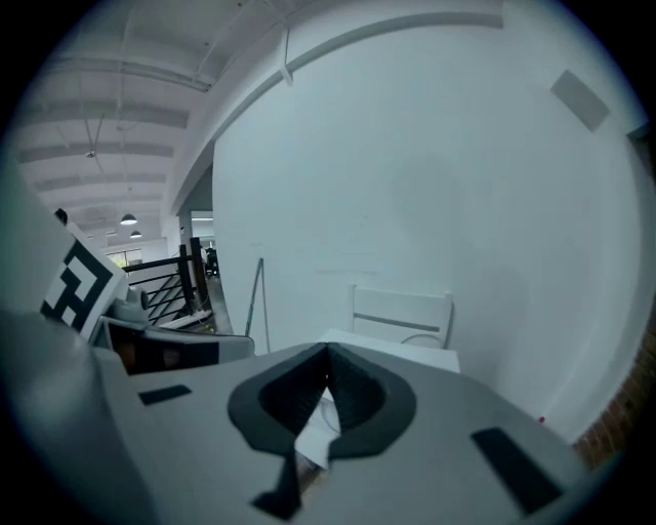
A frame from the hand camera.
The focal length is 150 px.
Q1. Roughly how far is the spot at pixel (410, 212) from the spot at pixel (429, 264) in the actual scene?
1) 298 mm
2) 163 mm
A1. 2)

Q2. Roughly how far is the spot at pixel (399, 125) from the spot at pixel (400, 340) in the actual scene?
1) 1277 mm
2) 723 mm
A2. 2)

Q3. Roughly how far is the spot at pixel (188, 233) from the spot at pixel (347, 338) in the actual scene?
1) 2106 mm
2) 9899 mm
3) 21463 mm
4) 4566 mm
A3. 4)

